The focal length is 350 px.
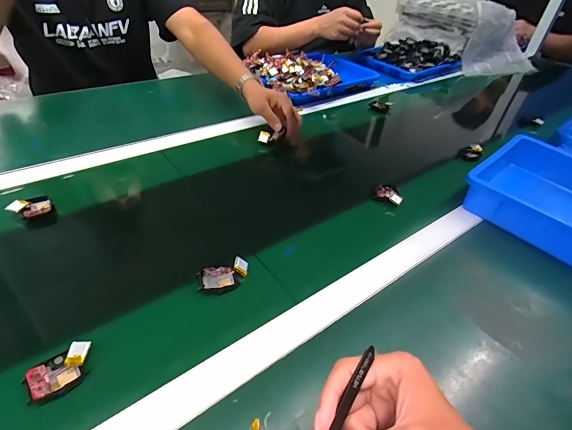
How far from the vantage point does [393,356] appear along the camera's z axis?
26.2cm

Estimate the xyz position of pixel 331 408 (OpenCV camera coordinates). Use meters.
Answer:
(0.031, 0.129, 0.237)

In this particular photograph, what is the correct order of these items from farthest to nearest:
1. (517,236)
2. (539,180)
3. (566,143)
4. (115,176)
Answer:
(115,176)
(566,143)
(539,180)
(517,236)

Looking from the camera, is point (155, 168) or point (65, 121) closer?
point (65, 121)

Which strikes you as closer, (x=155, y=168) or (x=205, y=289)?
(x=205, y=289)

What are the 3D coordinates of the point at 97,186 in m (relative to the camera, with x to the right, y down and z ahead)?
(-0.591, -0.088, 1.113)

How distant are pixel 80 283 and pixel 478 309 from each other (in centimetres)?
79.2

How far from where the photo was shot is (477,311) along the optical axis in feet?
1.398

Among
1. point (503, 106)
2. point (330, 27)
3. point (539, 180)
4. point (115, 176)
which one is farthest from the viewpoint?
point (503, 106)

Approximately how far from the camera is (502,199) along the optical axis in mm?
524

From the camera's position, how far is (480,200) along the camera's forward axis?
553 millimetres

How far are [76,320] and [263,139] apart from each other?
0.582 meters

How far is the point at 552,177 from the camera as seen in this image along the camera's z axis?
0.660 m

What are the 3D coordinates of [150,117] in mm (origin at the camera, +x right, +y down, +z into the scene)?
(-340, -243, 886)

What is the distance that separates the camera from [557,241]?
1.625ft

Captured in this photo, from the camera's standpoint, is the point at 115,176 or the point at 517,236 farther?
the point at 115,176

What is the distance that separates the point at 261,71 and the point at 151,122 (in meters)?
0.303

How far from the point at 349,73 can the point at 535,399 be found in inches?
35.77

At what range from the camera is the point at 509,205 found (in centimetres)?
52.0

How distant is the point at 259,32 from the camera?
3.411ft

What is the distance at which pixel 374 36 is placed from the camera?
1.088 meters

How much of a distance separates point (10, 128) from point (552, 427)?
1.075m

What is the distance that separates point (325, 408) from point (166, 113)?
806 millimetres
